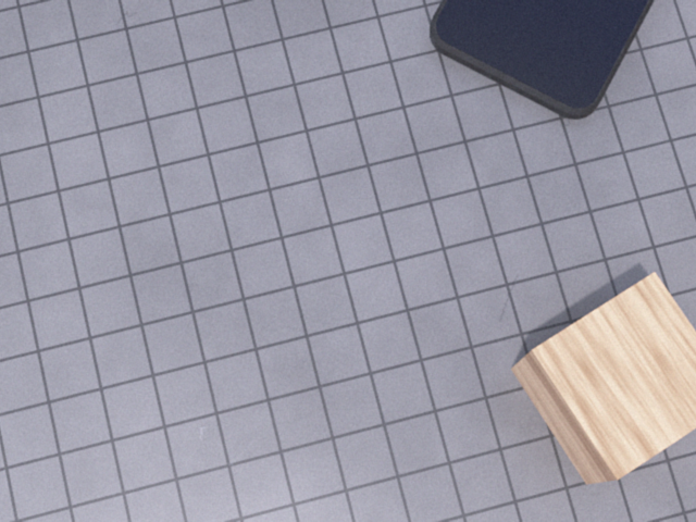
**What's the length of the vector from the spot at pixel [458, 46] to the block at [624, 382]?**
142 mm

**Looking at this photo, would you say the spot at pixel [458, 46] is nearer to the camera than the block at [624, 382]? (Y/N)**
N

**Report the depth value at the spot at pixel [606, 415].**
367 mm

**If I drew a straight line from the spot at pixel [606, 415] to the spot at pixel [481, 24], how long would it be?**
156 mm

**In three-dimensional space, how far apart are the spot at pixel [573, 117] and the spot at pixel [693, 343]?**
104 mm

